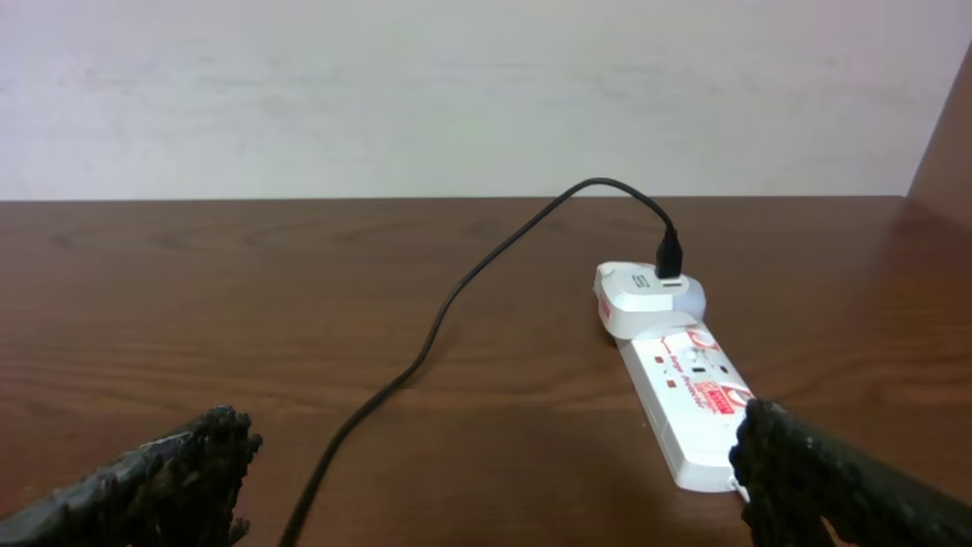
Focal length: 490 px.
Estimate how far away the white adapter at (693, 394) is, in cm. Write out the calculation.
Actual size ≈ 15.4 cm
Edge pixels: (634, 263), (731, 477)
Size in the image = √((731 − 634)² + (477 − 263)²) = 235 px
Distance from the camera = focal length × actual size ÷ size in the image = 490 × 15.4 ÷ 235 = 32.1 cm
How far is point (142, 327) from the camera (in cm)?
40.3
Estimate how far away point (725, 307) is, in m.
0.42
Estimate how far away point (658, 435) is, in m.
0.30
